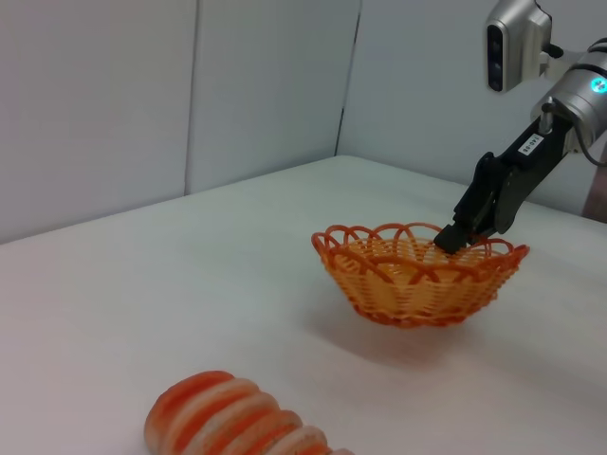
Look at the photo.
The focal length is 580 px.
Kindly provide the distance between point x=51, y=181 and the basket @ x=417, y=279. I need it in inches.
12.5 in.
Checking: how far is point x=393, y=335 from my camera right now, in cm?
42.5 cm.
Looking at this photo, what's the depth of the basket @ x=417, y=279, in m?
0.365 m.
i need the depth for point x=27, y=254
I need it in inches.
18.0 in.
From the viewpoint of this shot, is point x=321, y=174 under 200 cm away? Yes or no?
Yes.
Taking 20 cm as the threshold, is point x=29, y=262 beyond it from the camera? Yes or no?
Yes.
